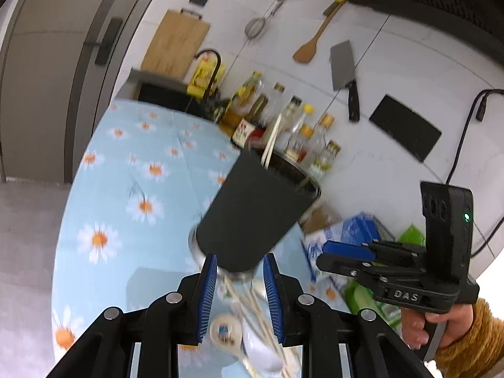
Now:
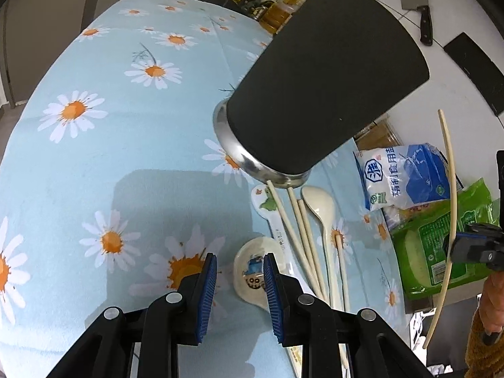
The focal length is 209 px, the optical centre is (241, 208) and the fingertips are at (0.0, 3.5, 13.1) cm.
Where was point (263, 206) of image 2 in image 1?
[225, 297]
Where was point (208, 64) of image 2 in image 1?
[180, 194]
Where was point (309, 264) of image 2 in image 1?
[263, 333]
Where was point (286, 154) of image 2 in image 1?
[241, 257]
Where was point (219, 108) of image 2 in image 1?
[193, 233]
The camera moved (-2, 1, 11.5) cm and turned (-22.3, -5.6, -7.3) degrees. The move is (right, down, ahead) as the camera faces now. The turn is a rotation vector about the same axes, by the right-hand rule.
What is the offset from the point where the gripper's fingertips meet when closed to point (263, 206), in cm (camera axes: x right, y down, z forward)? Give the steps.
Same point in image 1: (225, 297)
Lens distortion: too large to triangulate
Depth by eye ≈ 16.6 cm
Right of the camera = (x - centre x) · depth / focal length = (263 - 241) · 16.6 / 209 = 1.7 cm
Down from the camera = (y - centre y) · depth / focal length = (206 - 208) · 16.6 / 209 = -0.2 cm
From the fingertips = (right, down, depth) - fingertips = (1.7, -0.2, 16.6) - (0.0, 3.5, 13.1) = (1.7, -3.7, 3.5) cm
If I closed now, would that point be between the fingertips? no
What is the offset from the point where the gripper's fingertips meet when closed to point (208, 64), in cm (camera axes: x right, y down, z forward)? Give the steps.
Same point in image 1: (180, 194)
Lens distortion: too large to triangulate
Depth by eye ≈ 22.0 cm
Right of the camera ≈ -4.3 cm
Down from the camera ≈ -18.5 cm
From the fingertips = (right, down, depth) - fingertips = (-4.3, -18.5, 22.0) - (0.0, 3.5, 13.1) = (-4.3, -22.0, 8.9) cm
If I closed now, would that point be between the fingertips? no
